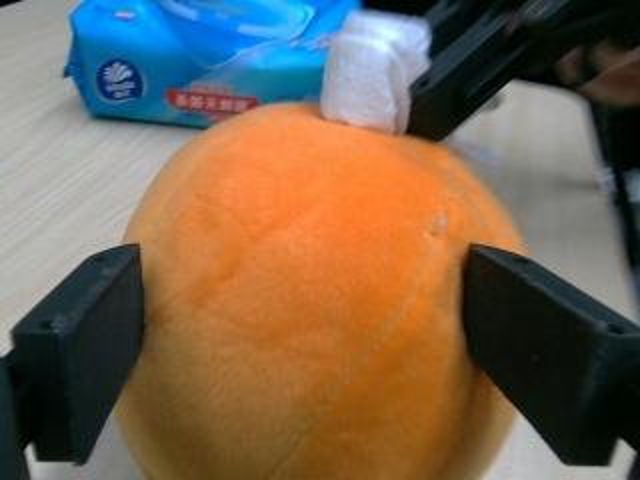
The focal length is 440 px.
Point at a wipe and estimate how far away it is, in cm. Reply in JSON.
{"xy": [377, 61], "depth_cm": 11.5}
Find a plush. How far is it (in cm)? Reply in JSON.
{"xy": [309, 219], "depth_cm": 8.4}
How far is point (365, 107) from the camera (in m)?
0.12
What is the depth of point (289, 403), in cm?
7.4
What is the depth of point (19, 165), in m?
0.27
